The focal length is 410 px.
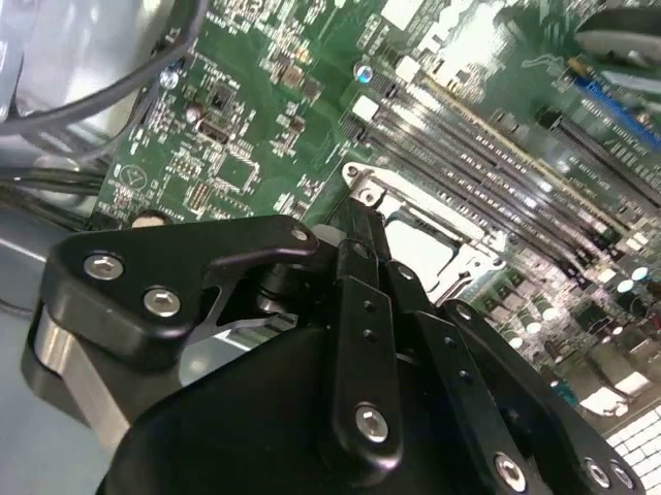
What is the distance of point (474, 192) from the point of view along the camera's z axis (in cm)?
19.8

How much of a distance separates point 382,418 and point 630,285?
21.9 cm

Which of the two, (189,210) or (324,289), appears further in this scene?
(189,210)

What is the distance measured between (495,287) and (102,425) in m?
0.210

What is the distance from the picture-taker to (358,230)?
140mm

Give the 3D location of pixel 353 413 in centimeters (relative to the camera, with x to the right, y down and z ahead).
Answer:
(0.4, 2.6, 6.3)

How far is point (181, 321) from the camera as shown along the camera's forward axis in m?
0.069

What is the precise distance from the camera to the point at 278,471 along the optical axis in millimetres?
57

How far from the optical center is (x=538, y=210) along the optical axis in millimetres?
203

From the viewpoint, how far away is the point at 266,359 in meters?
0.075

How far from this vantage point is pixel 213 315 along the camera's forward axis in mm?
95

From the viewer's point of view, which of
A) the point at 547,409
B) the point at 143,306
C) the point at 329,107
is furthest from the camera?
the point at 329,107

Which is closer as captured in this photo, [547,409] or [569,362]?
[547,409]

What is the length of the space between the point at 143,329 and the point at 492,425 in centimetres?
6.3

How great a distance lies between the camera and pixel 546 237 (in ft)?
0.692

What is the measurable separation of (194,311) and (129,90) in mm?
99

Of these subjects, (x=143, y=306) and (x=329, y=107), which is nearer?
(x=143, y=306)

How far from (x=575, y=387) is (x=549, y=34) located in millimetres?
198

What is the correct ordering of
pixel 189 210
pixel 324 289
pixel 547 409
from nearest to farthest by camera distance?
1. pixel 547 409
2. pixel 324 289
3. pixel 189 210

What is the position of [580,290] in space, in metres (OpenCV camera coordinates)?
(0.129, 0.023, 0.208)

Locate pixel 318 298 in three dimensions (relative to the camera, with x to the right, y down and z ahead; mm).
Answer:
(-3, 15, 117)

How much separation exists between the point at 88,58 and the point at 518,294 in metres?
0.245

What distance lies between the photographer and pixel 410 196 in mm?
198
